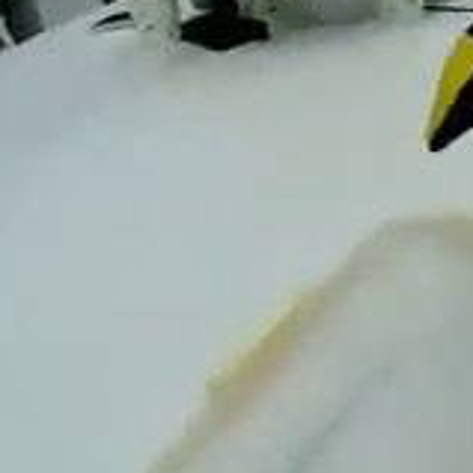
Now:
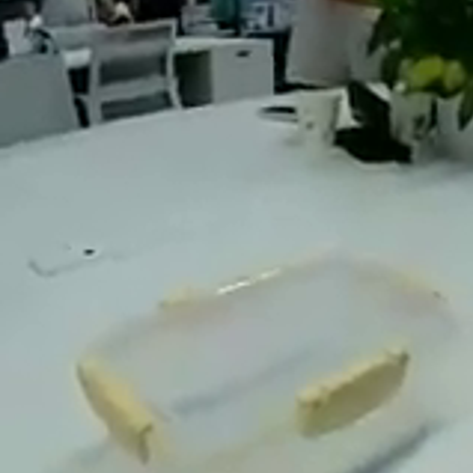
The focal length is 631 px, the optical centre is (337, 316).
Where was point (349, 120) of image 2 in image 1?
[191, 10]
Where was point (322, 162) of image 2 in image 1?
[173, 62]
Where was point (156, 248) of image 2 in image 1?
[18, 216]
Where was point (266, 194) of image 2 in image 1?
[122, 116]
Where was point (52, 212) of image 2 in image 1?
out of view
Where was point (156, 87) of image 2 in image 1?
out of view
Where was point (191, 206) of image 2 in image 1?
[45, 154]
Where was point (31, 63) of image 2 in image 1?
out of view
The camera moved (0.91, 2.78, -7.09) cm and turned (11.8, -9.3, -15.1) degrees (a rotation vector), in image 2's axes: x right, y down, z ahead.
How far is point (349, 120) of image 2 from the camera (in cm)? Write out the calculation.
Same point in image 1: (191, 10)
Lens distortion: too large to triangulate
Estimated depth ≈ 104.5 cm
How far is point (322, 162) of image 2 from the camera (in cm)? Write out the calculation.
Same point in image 1: (173, 62)
Lens distortion: too large to triangulate
Estimated depth ≈ 83.4 cm
